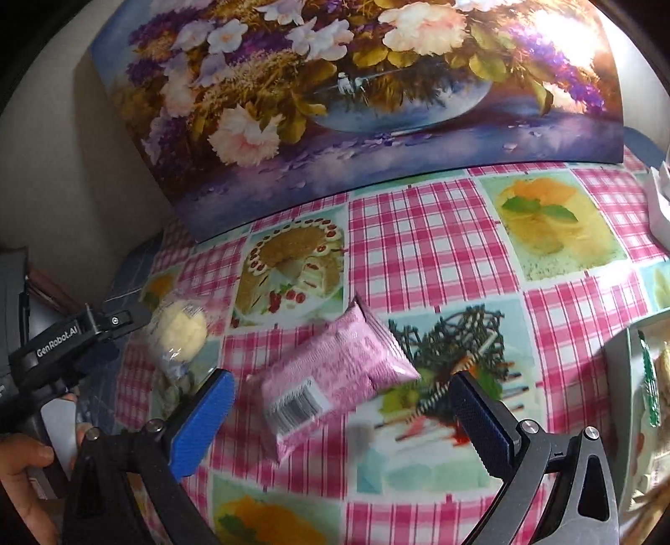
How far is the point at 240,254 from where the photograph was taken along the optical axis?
26.5 cm

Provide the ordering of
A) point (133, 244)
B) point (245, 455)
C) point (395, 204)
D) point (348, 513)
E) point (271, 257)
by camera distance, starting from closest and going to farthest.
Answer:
point (348, 513) → point (245, 455) → point (395, 204) → point (271, 257) → point (133, 244)

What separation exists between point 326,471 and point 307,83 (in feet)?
0.98

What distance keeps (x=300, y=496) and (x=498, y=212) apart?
0.26 metres

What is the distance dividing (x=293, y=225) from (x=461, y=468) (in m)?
0.25

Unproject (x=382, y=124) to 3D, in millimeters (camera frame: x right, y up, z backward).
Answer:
(38, 153, -191)

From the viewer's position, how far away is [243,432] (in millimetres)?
167

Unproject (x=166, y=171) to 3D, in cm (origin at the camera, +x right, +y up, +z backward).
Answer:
(-21.6, 15.4, -24.1)

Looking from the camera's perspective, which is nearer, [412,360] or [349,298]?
[412,360]

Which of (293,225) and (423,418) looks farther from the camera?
(293,225)

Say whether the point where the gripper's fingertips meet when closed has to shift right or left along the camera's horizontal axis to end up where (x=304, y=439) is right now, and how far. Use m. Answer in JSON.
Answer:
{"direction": "left", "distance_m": 0.021}

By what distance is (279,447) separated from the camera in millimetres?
127

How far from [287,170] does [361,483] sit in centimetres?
27.4

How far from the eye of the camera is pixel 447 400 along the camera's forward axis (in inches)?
5.12

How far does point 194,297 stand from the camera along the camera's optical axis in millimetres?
269

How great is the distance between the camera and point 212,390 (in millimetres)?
88

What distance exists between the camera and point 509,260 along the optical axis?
15.2 centimetres

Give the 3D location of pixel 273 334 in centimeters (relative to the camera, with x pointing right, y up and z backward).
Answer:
(-5.2, -3.1, -19.9)

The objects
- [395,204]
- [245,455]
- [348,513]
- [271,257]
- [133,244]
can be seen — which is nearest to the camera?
[348,513]

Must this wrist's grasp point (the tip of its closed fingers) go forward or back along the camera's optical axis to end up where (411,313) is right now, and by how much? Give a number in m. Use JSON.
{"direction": "forward", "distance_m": 0.035}

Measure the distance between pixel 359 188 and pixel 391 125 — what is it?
0.07m

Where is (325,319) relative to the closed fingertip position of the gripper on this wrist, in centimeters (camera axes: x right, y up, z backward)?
(-1.1, 1.9, -5.7)

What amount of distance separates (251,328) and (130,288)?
1.262ft

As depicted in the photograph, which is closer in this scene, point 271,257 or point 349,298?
point 349,298

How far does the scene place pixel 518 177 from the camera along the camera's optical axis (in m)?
0.18

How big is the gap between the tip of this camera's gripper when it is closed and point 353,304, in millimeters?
43

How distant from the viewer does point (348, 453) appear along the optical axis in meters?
0.14
